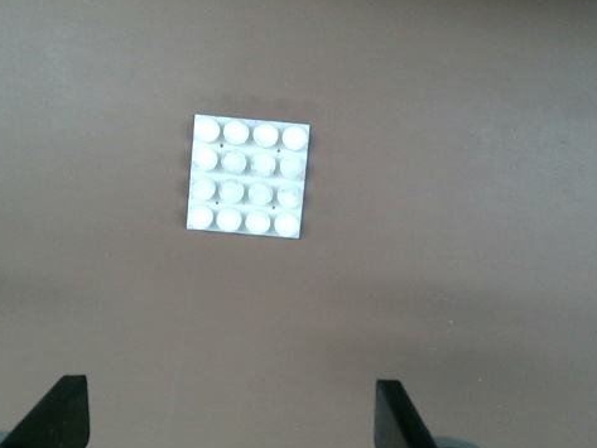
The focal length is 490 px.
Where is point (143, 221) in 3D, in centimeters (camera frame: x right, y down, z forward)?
(-17.6, -0.3, 54.3)

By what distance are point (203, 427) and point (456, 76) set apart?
1.623ft

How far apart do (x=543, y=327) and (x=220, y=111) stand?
1.461ft

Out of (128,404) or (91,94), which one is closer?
(91,94)

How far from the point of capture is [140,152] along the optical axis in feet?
1.75

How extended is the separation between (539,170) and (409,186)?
0.483 feet

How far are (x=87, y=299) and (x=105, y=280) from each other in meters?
0.03

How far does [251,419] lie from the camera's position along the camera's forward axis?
57.7cm

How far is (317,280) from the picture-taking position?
0.56 m

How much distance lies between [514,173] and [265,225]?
28.5cm

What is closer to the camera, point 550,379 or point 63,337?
point 63,337

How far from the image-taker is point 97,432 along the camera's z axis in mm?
569

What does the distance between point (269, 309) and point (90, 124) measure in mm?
290

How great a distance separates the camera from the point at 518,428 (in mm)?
596

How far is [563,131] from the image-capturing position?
558 mm

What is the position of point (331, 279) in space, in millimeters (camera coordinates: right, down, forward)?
(37, 63, 563)

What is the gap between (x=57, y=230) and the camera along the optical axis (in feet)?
1.76

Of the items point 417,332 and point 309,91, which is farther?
point 417,332

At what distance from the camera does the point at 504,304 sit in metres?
0.58

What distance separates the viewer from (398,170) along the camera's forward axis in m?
0.55

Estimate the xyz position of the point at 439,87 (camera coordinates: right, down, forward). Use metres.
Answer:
(0.155, -0.151, 0.544)
